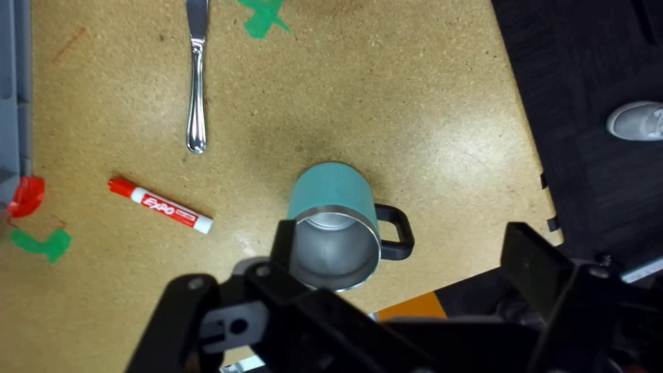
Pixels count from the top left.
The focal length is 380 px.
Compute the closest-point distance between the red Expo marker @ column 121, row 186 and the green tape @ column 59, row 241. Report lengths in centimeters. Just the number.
11.9

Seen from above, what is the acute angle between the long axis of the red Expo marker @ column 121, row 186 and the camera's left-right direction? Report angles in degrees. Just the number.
29

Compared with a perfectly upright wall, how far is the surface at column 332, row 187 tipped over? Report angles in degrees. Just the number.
3

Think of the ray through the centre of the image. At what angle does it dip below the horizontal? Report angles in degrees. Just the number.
63

